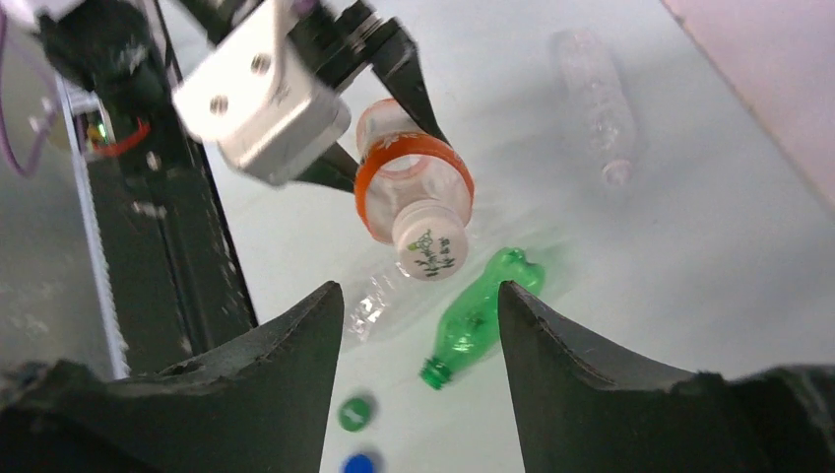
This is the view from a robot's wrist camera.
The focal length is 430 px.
Prompt: If the gripper must move away from the green bottle seen at (x=468, y=325), should it shift right or left in this view?
Response: Left

Prompt: If you push the green bottle seen at (x=468, y=325) sideways from its right side, as seen from the camera, does it move toward the gripper or away from the gripper?
Response: Toward the gripper

Prompt: To line up the gripper with the green cap seen at (x=354, y=409), which way, left or right, should the green cap seen at (x=354, y=409) be moved in the camera's view?
Response: Right

